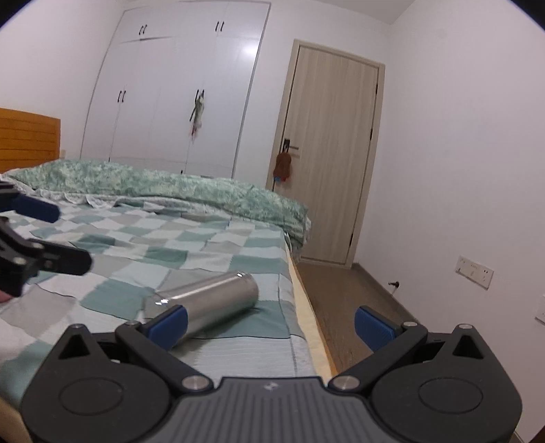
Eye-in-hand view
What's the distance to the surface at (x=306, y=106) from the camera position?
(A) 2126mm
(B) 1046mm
(A) 2126mm
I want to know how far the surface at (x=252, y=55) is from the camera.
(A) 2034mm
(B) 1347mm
(A) 2034mm
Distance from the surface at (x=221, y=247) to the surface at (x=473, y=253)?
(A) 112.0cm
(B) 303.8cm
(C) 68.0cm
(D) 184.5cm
(A) 112.0cm
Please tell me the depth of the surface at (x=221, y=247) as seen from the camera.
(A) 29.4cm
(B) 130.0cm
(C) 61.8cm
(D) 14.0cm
(C) 61.8cm
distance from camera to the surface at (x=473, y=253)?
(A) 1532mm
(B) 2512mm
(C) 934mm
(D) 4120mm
(C) 934mm
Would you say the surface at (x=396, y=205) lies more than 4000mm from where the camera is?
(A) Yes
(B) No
(B) No
